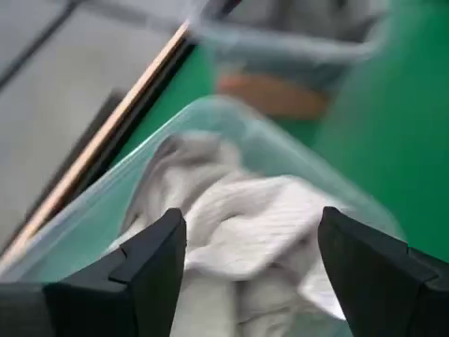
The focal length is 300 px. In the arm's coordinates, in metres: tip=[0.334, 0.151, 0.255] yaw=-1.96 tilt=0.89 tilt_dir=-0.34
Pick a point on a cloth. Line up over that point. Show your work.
Cloth: pixel (256, 215)
Going straight down, the gripper lands at: (249, 274)
Offset right in the image ~ 0.007 m
Offset up in the image ~ 0.042 m
Image right, in the arm's axes = (cos(yaw), sin(yaw)) = (cos(-1.96), sin(-1.96)) = (-0.379, -0.925)
Image up, in the arm's axes = (-sin(yaw), cos(yaw)) = (0.925, -0.379)
Move = offset right * image right + offset up * image up = 0.007 * (-0.379, -0.925) + 0.042 * (0.925, -0.379) = (0.036, -0.022) m
Goal = tip + move = (0.334, 0.151) + (0.036, -0.022) = (0.370, 0.129) m
Length of the move = sqrt(0.036**2 + (-0.022)**2) = 0.042 m
Already lined up (within 0.02 m)? 0.042 >= 0.02, so no
